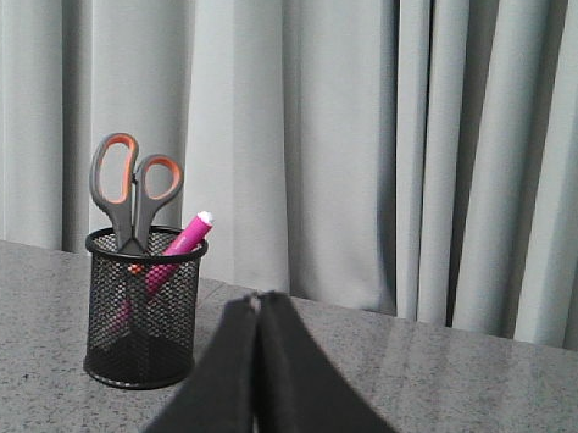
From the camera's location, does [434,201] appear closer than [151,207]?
No

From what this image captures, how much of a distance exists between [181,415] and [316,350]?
0.02m

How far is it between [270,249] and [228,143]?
0.13 meters

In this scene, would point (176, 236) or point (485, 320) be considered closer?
point (176, 236)

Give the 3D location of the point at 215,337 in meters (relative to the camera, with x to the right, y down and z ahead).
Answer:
(-0.012, 0.019, 0.095)

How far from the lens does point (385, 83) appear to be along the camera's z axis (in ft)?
1.99

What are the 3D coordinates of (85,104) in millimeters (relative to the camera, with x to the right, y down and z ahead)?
(-244, -135, 702)

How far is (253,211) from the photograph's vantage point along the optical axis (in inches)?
25.61

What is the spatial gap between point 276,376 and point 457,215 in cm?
56.9

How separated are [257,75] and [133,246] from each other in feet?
0.82

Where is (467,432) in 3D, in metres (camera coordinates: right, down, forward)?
(0.121, 0.146, 0.425)

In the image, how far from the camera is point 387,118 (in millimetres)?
619

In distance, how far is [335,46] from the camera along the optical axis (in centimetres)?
62.5

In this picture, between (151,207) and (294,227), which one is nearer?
(151,207)

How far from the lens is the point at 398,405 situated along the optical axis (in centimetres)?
44.9

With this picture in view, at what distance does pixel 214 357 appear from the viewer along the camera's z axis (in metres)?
0.09

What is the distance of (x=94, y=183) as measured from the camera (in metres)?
0.47

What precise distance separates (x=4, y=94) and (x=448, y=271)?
0.54 meters

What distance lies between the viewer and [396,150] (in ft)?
2.02

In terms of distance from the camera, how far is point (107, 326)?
1.394 ft

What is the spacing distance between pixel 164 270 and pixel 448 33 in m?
0.35

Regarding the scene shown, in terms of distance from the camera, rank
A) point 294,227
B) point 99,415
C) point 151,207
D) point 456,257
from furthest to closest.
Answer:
point 294,227 > point 456,257 > point 151,207 > point 99,415

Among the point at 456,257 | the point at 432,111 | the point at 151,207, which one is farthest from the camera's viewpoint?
the point at 456,257
